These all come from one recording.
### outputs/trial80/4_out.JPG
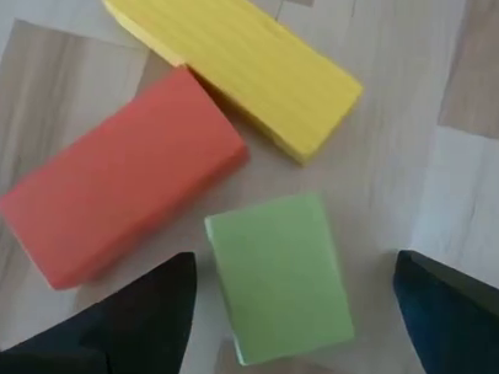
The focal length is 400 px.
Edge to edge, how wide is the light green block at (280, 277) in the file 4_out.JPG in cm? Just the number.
3
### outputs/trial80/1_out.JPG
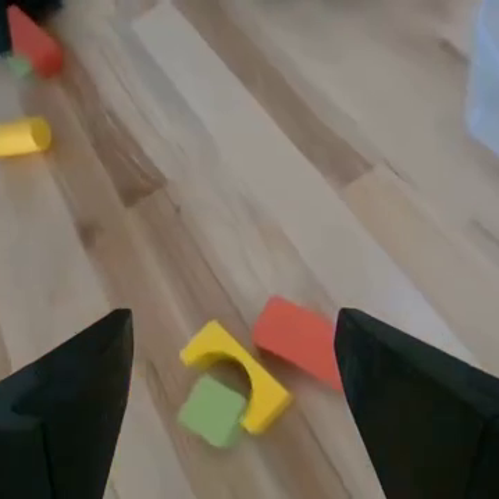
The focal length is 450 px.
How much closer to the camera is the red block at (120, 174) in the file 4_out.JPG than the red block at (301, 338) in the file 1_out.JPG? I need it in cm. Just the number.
15
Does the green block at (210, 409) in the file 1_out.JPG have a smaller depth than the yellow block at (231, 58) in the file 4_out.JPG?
nope
